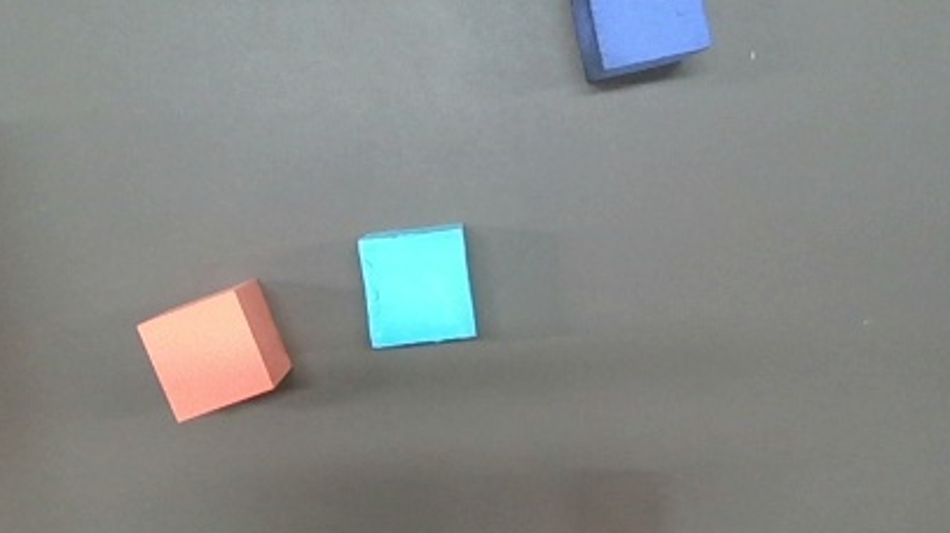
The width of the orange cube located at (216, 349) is 0.08 m.
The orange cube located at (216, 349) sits 0.50 m from the camera.
